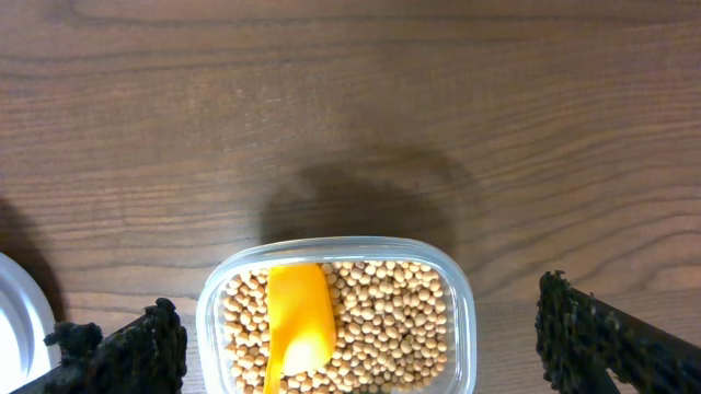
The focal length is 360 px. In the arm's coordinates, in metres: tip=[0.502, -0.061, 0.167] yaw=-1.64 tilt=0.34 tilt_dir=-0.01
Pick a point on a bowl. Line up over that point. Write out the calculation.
Bowl: at (332, 250)
Spot straight below the gripper: (352, 240)
Gap right in the picture ≈ -0.012 m
Gap up in the picture ≈ -0.005 m
Picture right, in the arm's axes = (cos(yaw), sin(yaw)) = (cos(-1.64), sin(-1.64)) = (-0.069, -0.998)
Picture up, in the arm's axes = (-sin(yaw), cos(yaw)) = (0.998, -0.069)
Move = gap right * picture right + gap up * picture up = -0.012 * (-0.069, -0.998) + (-0.005) * (0.998, -0.069) = (-0.004, 0.012) m
New position = tip + move = (0.502, -0.061) + (-0.004, 0.012) = (0.498, -0.049) m
Distance to move = sqrt((-0.004)^2 + 0.012^2) = 0.013 m
Lined up already (within 0.02 m)? 0.013 < 0.02, so yes
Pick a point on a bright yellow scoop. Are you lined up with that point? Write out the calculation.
Bright yellow scoop: at (300, 313)
Spot straight below the gripper: (352, 240)
Gap right in the picture ≈ -0.028 m
Gap up in the picture ≈ -0.038 m
Picture right, in the arm's axes = (cos(yaw), sin(yaw)) = (cos(-1.64), sin(-1.64)) = (-0.069, -0.998)
Picture up, in the arm's axes = (-sin(yaw), cos(yaw)) = (0.998, -0.069)
Move = gap right * picture right + gap up * picture up = -0.028 * (-0.069, -0.998) + (-0.038) * (0.998, -0.069) = (-0.036, 0.031) m
New position = tip + move = (0.502, -0.061) + (-0.036, 0.031) = (0.466, -0.030) m
Distance to move = sqrt((-0.036)^2 + 0.031^2) = 0.048 m
Lined up (within 0.02 m)? 0.048 >= 0.02, so no
